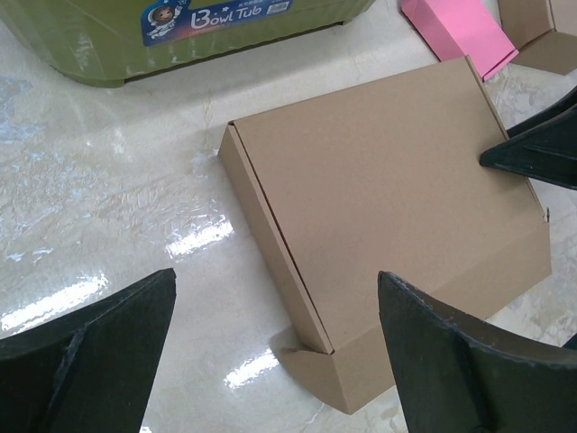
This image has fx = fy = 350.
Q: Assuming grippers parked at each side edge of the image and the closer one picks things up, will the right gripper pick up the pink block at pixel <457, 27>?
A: yes
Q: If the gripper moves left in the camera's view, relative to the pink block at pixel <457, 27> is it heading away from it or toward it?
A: away from it
